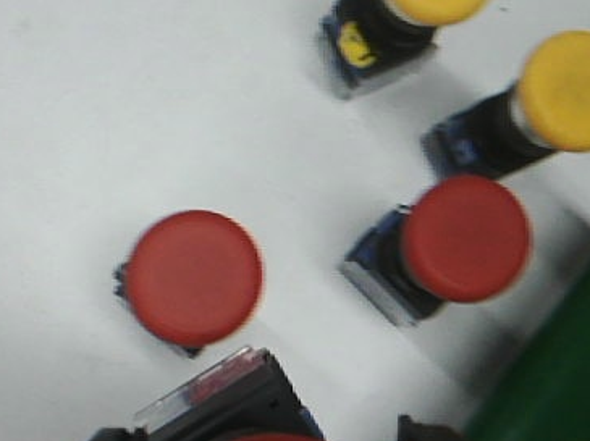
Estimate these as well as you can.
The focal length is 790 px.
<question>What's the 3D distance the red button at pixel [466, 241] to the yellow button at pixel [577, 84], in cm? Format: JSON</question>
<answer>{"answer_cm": 6.1}</answer>
